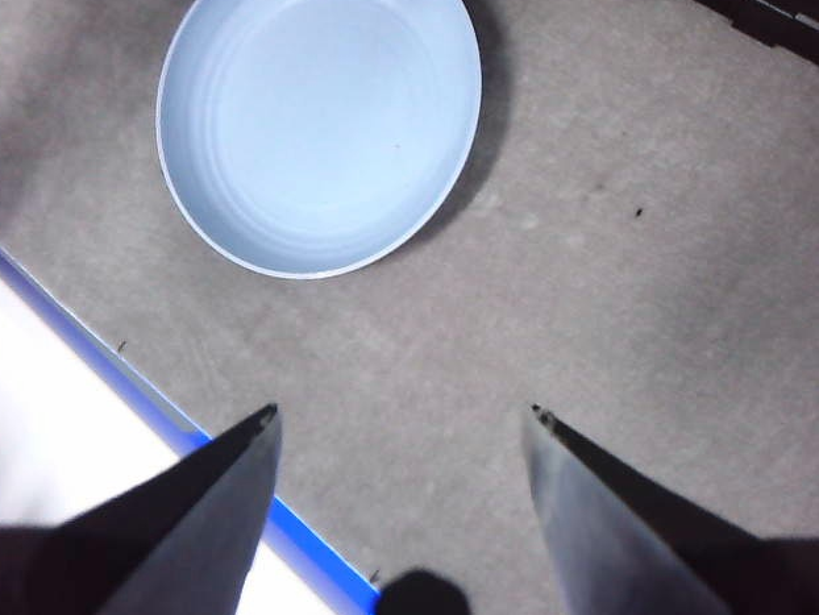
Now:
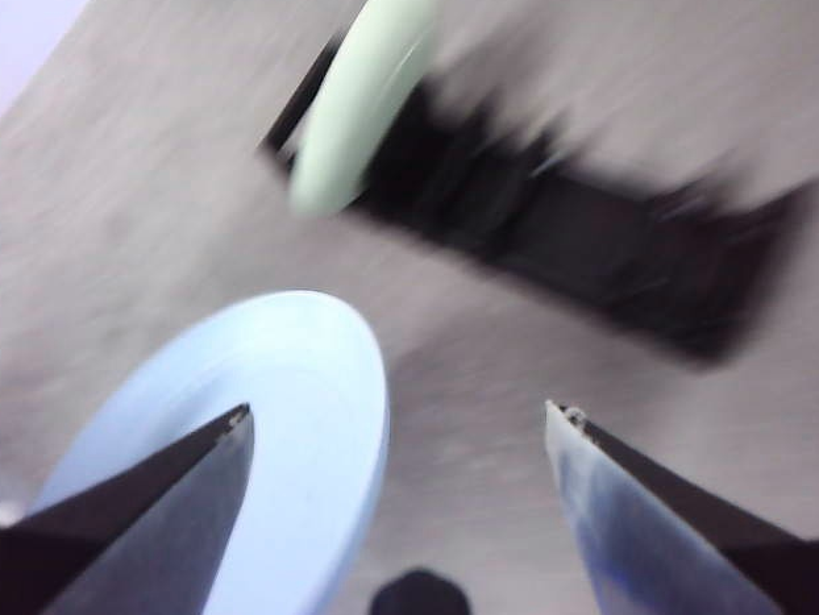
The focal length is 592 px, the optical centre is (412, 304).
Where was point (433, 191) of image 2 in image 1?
out of view
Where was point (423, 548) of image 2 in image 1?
[424, 326]
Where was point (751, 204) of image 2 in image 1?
out of view
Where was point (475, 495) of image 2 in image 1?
[501, 269]
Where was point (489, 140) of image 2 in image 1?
out of view
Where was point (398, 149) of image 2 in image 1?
out of view
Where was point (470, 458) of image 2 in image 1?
[501, 221]
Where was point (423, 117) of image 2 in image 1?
out of view
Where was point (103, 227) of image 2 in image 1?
out of view
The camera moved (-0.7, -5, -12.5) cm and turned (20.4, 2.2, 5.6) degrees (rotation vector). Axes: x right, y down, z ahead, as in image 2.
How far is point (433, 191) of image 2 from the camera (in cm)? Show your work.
Match in image 1: out of view, so can't triangulate
Depth ≈ 47.0 cm
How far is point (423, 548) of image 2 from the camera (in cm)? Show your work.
Match in image 1: (424, 326)
Lens distortion: small
Corrected for the turn = (424, 326) rotated by (-20.4, -2.2, -5.6) degrees = (414, 549)
Parallax in x = 414 − 423 = -9 px, too small to triangulate
Depth ≈ 43.8 cm
